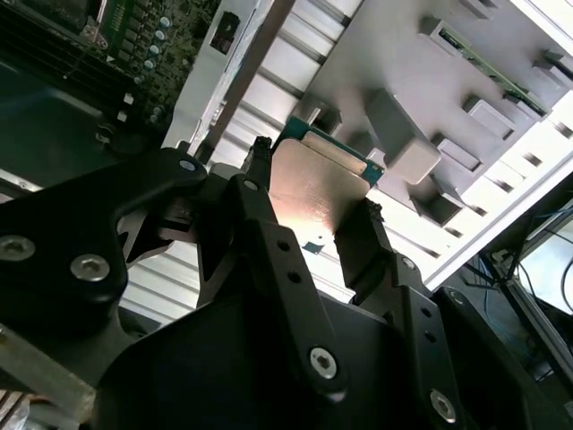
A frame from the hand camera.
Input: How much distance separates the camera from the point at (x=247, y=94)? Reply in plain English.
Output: The camera depth at the point at (x=247, y=94) is 36.5cm.
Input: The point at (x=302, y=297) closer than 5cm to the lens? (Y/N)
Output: N
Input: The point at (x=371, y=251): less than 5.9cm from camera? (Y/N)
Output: N
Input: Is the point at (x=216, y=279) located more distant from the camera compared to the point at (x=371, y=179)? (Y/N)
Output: N
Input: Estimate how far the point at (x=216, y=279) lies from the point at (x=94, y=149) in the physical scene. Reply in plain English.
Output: From the point at (x=94, y=149) to the point at (x=216, y=279) it is 27.6cm.
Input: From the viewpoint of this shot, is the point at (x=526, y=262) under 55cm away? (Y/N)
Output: N
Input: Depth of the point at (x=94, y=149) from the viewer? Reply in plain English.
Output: Seen from the camera, the point at (x=94, y=149) lies at a depth of 31.5cm.
